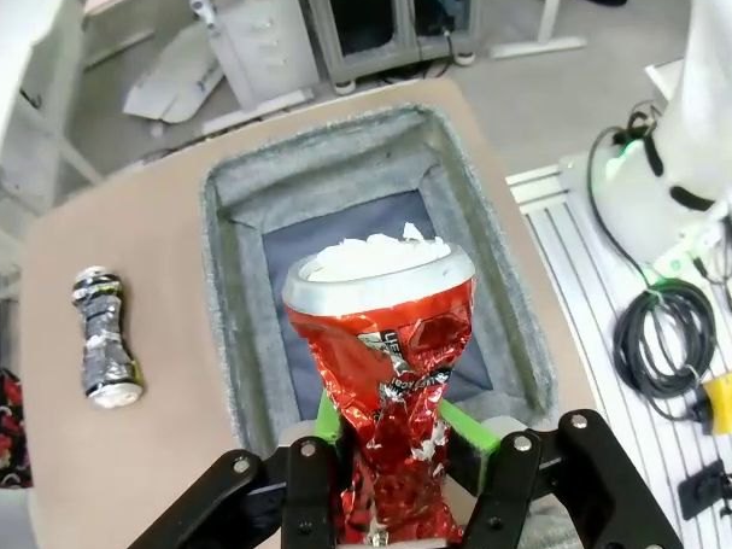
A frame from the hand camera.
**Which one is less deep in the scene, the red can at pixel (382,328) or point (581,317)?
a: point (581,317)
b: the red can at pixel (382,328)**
b

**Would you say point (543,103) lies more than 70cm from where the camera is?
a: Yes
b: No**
a

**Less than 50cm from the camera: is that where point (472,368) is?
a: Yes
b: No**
a

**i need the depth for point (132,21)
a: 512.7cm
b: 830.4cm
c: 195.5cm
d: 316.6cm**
c

